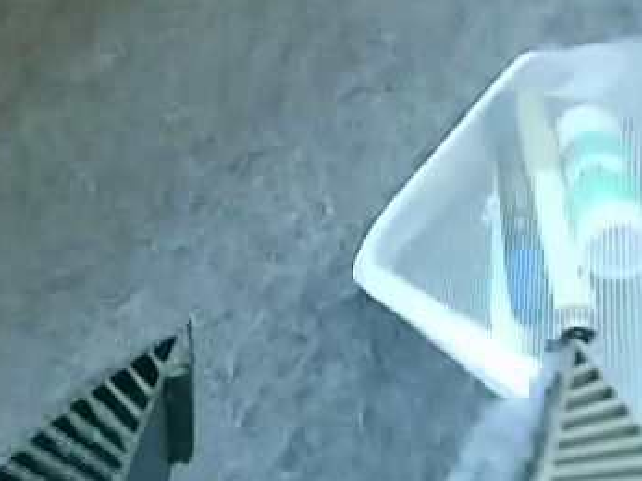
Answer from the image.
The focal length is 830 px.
Operator: what's the real distance pixel (x=322, y=363) to pixel (x=428, y=404)
Robot: It's about 1.8 inches.
Operator: farther from camera: pixel (x=187, y=195) than pixel (x=428, y=404)? True or false?
Robot: true
Operator: Guess how far pixel (x=28, y=71) is from the lens.
Robot: Its depth is about 17.6 inches.
Operator: Checking: how far is pixel (x=420, y=110) from pixel (x=187, y=195)?
Robot: About 4.5 inches.
